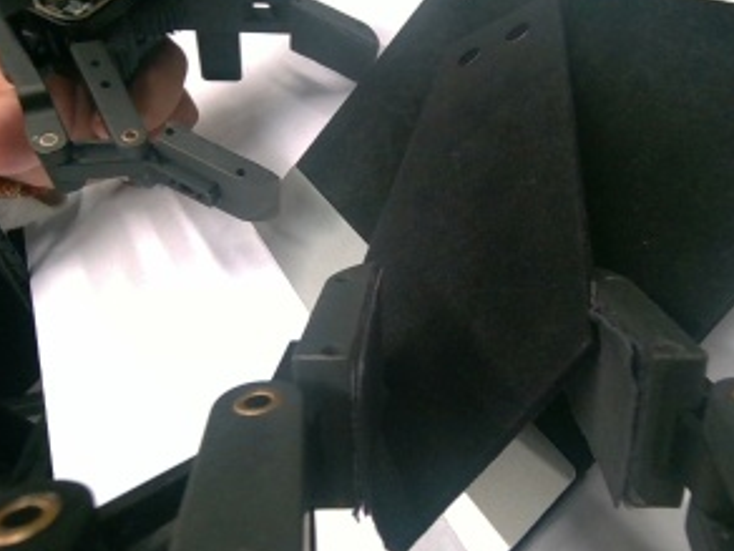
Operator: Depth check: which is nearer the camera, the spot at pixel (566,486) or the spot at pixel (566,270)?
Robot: The spot at pixel (566,270) is nearer.
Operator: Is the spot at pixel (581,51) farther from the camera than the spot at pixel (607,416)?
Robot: yes
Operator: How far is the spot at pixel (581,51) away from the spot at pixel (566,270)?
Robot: ~3.4 in
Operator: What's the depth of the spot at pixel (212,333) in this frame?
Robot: 8.1 in, roughly.
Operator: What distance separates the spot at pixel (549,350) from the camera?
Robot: Maybe 3.2 in.
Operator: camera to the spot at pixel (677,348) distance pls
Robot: Around 2.5 in.
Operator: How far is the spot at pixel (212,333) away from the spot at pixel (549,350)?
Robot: ~5.9 in
